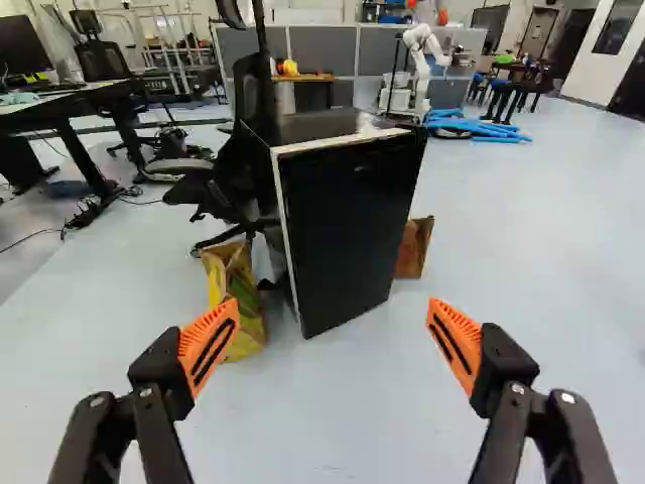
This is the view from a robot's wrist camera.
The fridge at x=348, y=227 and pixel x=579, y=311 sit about 1.313 m from each other.
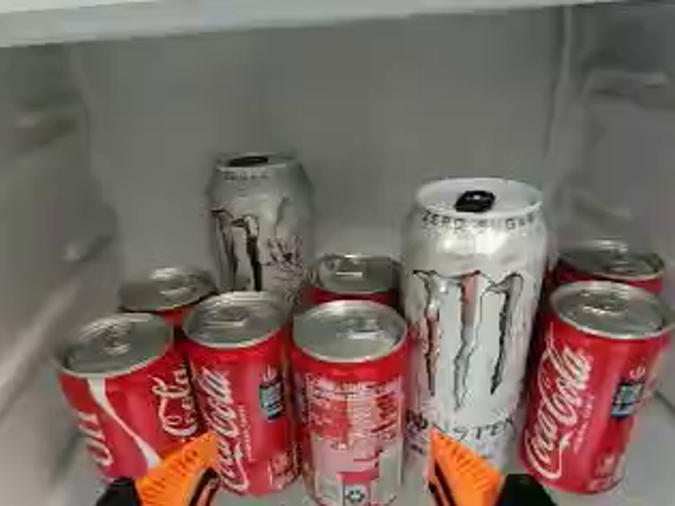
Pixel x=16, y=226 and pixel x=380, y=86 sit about 0.294 m from each other.
